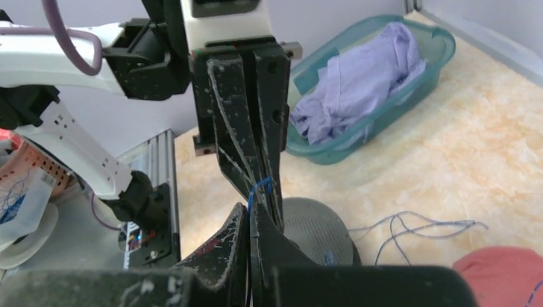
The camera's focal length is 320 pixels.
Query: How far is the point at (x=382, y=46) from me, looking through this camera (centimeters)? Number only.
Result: 65.2
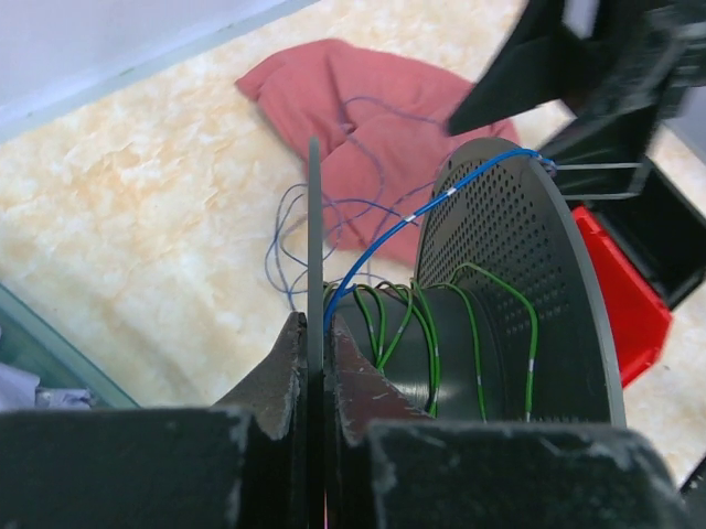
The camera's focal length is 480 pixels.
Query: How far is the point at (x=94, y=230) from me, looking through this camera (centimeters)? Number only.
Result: 45.6
